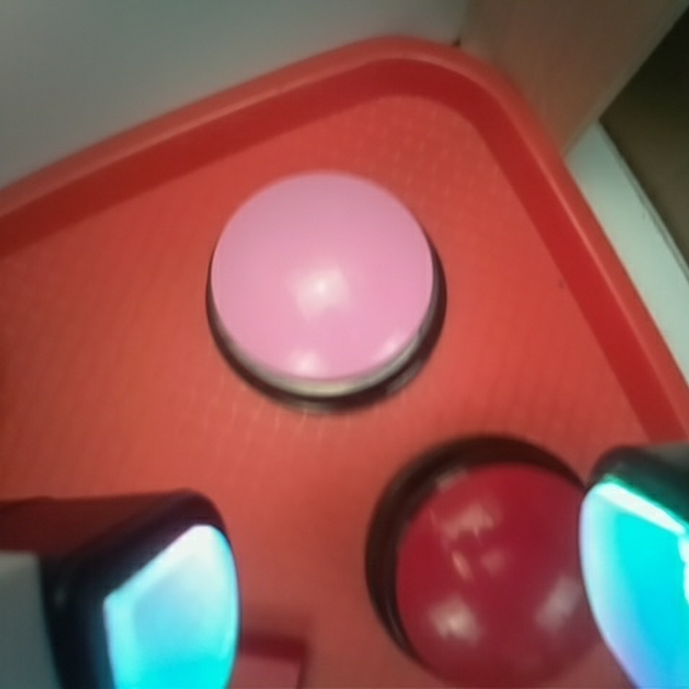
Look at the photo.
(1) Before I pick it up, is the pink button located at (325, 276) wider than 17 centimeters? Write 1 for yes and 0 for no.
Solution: 0
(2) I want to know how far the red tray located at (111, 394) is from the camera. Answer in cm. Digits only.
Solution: 16.9
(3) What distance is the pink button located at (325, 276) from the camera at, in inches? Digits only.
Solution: 5.9
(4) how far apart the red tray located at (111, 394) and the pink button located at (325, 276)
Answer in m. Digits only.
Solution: 0.094
